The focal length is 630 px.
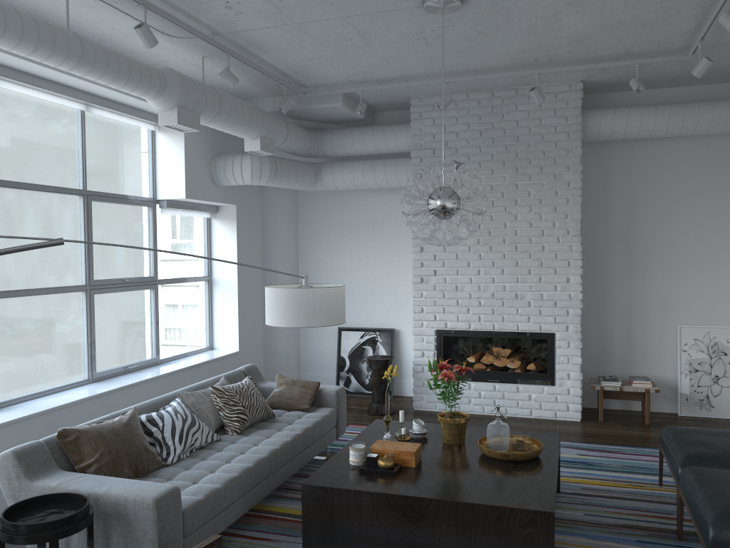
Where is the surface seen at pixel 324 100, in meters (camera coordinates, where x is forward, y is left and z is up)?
(6.25, 0.40, 1.72)

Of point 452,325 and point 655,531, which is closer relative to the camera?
point 655,531

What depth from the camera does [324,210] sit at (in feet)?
24.3

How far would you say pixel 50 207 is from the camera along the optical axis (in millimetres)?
21889

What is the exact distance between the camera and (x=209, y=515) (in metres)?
3.29

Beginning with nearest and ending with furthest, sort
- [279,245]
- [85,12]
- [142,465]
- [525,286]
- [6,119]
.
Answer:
[142,465] < [85,12] < [525,286] < [279,245] < [6,119]

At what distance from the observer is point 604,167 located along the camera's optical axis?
254 inches

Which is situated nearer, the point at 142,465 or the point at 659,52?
the point at 142,465

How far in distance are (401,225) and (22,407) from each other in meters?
4.18

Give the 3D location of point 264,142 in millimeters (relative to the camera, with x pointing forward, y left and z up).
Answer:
(5918, 938, 1231)

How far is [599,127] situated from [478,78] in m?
1.36

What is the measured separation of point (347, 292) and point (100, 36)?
3801 mm

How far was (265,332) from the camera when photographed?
739 cm

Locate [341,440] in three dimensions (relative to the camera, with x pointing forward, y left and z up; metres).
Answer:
(5.49, 0.21, -1.44)

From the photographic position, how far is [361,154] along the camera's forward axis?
6863 millimetres

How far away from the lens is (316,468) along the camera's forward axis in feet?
15.7

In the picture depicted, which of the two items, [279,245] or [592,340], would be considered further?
[279,245]

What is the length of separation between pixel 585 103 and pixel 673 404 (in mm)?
3167

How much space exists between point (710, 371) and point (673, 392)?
1.31ft

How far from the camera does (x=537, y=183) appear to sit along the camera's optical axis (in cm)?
609

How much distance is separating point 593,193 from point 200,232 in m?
36.8

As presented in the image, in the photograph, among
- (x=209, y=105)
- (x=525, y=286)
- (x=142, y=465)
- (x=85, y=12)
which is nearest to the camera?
(x=142, y=465)

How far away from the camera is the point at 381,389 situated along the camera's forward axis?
635 cm
